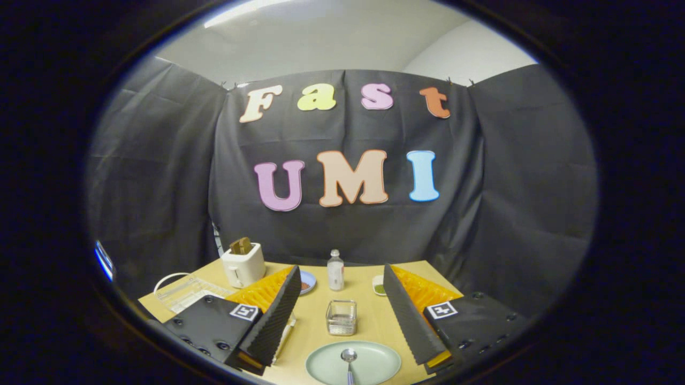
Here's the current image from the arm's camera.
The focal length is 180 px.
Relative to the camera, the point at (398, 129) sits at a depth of 87.5 cm.
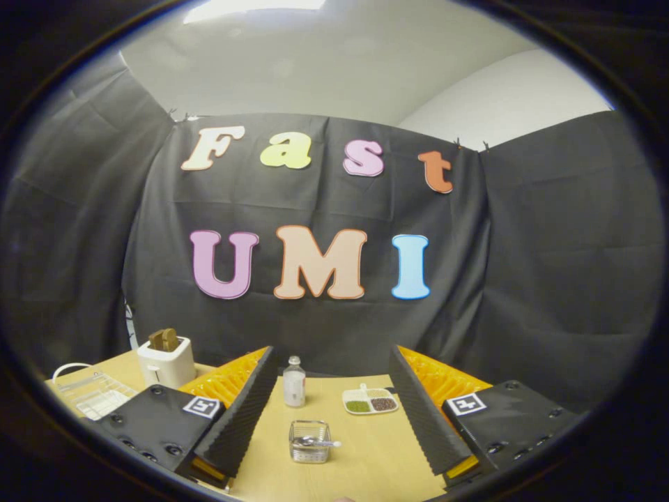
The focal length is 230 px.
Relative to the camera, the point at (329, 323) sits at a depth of 83.6 cm.
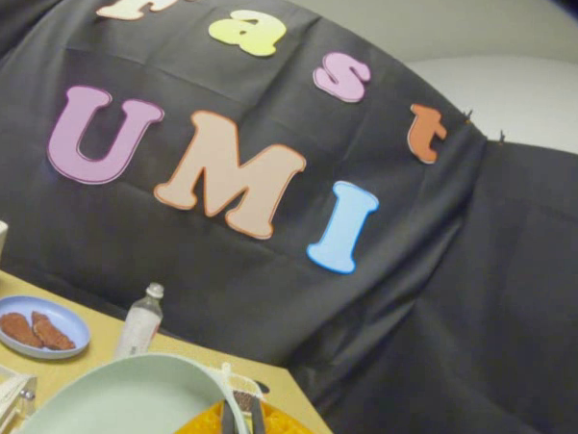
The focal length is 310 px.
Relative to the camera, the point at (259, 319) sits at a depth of 84.8 cm.
